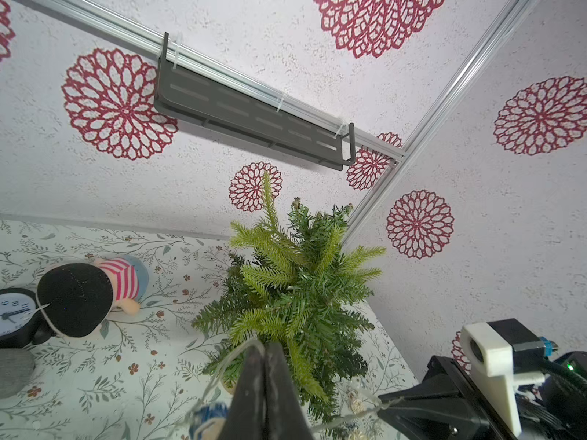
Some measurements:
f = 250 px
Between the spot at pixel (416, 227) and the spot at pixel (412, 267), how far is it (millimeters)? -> 126mm
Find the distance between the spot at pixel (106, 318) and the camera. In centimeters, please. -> 43.1cm
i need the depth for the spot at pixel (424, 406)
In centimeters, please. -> 23.7cm
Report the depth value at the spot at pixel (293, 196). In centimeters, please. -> 78.4cm
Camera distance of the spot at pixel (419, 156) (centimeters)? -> 87.8cm
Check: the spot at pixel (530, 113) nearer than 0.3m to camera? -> no
